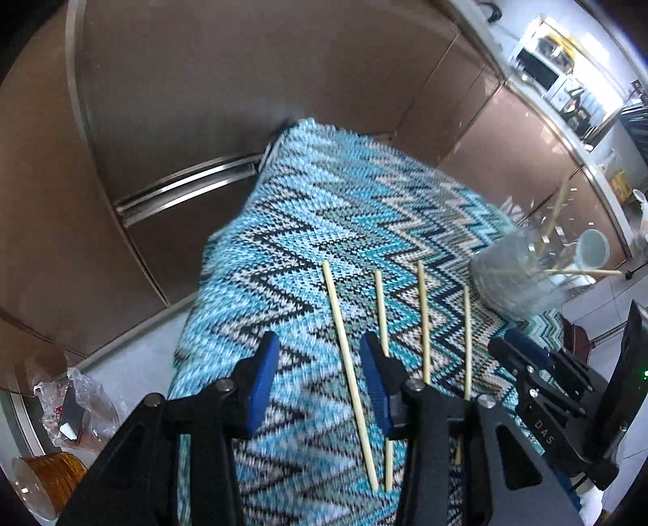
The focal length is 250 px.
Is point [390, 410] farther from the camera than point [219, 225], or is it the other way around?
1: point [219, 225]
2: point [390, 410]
1
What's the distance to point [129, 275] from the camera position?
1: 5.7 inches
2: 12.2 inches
2
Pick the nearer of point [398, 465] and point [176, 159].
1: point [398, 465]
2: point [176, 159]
1
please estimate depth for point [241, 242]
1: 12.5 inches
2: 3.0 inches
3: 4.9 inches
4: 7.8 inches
4
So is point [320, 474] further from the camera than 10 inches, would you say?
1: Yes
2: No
2
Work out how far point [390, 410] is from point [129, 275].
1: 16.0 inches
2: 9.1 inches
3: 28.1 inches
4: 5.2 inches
1
